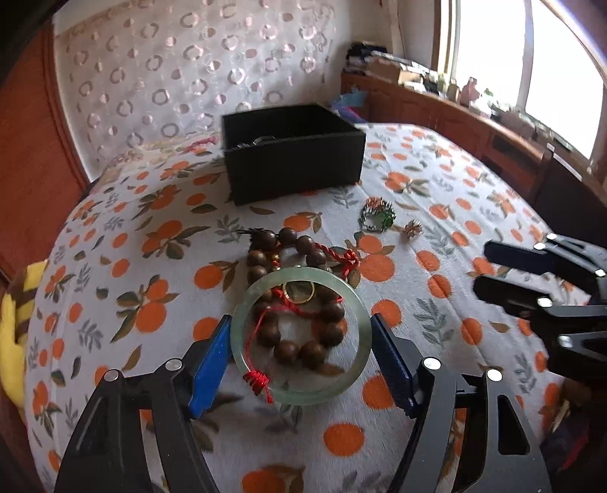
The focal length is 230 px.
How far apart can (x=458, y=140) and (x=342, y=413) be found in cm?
148.8

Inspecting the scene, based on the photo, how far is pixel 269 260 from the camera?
15.8 cm

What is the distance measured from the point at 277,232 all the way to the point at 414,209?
5.20 inches

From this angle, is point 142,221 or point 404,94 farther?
point 404,94

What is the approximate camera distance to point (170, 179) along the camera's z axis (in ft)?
0.816

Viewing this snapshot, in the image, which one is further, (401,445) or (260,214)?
(260,214)

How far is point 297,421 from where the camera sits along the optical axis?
98 mm

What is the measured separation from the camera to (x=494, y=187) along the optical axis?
251 millimetres

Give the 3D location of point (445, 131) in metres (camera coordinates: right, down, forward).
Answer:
(0.867, -0.771, 1.065)

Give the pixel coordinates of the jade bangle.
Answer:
(301,335)

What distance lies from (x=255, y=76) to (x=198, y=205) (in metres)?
1.961

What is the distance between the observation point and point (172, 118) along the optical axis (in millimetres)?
1457

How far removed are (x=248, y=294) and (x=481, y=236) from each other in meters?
0.221

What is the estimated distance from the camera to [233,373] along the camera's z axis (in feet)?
0.375

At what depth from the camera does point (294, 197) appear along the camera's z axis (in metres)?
0.213

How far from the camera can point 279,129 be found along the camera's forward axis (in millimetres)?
267

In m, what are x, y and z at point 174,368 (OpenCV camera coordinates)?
(-0.047, 0.040, 0.068)

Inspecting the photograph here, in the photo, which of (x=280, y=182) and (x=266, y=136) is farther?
(x=266, y=136)
